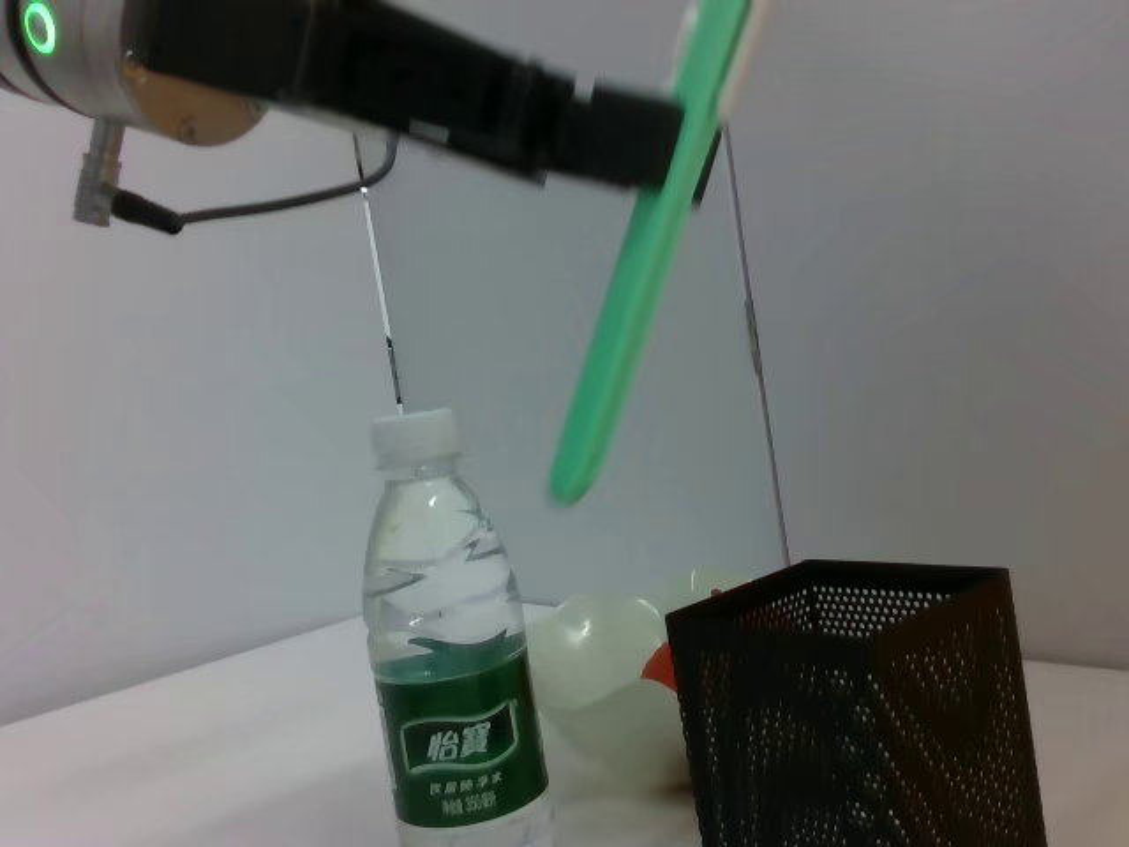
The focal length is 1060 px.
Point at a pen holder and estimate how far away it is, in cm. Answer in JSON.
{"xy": [852, 696], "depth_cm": 26.7}
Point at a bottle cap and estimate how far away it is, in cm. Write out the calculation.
Location: (406, 440)
Edge pixels: (372, 445), (453, 430)
Span in the image = √((453 - 372)² + (445 - 430)²) = 82 px
Physical span ≈ 3.1 cm
Depth = focal length × physical span / span in the image = 1060 × 3.1 / 82 = 40.1 cm
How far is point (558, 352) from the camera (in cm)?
80.8
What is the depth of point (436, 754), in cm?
38.6
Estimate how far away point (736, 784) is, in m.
0.30
